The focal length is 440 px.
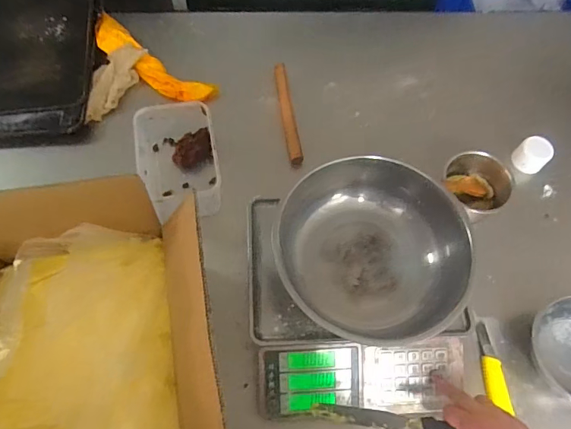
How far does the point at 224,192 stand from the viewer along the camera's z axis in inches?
34.51

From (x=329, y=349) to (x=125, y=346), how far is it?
0.967 ft

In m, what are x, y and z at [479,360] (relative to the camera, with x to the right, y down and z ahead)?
(0.335, 0.253, 0.752)

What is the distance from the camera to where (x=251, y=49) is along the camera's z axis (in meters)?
0.95

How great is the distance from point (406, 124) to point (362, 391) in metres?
0.59

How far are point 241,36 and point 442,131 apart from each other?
49.1 cm

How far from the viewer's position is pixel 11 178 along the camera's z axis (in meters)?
0.94

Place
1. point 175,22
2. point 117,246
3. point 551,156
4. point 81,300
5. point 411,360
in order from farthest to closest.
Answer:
point 175,22 → point 551,156 → point 411,360 → point 117,246 → point 81,300

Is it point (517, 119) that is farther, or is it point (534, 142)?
point (517, 119)

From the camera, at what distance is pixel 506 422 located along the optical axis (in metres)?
0.59

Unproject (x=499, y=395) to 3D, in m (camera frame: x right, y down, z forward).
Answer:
(0.354, 0.299, 0.721)

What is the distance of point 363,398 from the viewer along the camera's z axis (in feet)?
2.22

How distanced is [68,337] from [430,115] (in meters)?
0.86

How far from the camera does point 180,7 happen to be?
2221 millimetres

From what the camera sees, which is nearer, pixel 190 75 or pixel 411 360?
pixel 411 360

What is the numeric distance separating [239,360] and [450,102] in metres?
0.76

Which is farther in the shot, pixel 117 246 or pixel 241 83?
pixel 241 83

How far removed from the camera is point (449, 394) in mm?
653

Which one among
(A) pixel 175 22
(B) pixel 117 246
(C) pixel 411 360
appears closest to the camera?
(B) pixel 117 246

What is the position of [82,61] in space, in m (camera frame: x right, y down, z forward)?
(-0.450, -0.339, 0.970)

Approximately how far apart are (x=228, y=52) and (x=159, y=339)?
0.62 m

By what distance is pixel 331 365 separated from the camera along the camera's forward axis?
0.67 meters

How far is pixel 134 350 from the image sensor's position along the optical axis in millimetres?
584
